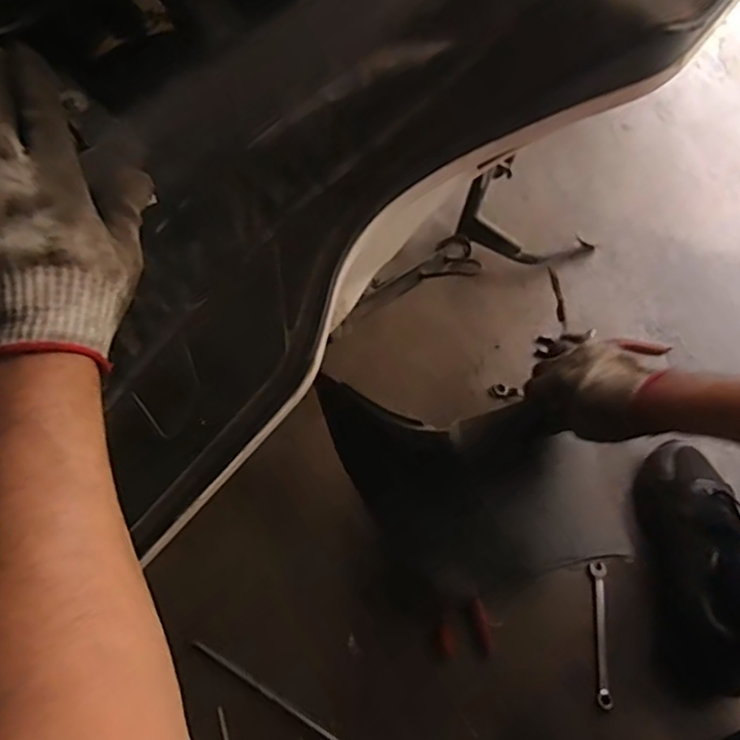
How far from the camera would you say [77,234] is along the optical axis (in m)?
0.321

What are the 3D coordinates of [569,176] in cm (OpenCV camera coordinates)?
(34.4, -33.5, 105.8)

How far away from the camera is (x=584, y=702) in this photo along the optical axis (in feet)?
2.239

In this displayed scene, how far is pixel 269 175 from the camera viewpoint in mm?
480

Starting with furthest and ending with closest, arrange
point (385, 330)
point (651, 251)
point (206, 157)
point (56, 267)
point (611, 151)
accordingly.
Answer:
point (611, 151)
point (651, 251)
point (385, 330)
point (206, 157)
point (56, 267)

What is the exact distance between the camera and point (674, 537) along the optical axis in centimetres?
70.9

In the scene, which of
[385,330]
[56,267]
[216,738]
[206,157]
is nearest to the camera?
[56,267]

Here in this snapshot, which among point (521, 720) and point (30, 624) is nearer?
point (30, 624)

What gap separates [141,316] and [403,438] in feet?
0.911

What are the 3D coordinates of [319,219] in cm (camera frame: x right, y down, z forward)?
(-4.5, -13.3, 54.2)

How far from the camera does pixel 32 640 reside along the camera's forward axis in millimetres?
231

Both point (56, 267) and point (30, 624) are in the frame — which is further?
point (56, 267)

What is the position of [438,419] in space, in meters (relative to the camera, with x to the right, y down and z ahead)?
(0.093, 0.068, 0.830)

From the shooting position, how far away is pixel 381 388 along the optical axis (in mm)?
835

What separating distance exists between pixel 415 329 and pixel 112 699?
696 millimetres

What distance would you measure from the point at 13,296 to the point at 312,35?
0.251 meters

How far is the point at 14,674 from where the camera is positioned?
0.222m

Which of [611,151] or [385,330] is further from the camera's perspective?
[611,151]

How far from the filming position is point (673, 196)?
1.023 metres

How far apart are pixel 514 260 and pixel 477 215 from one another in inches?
3.40

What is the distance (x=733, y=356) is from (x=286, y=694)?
777 mm

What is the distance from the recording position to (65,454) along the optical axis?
11.11 inches

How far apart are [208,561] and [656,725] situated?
0.534 metres
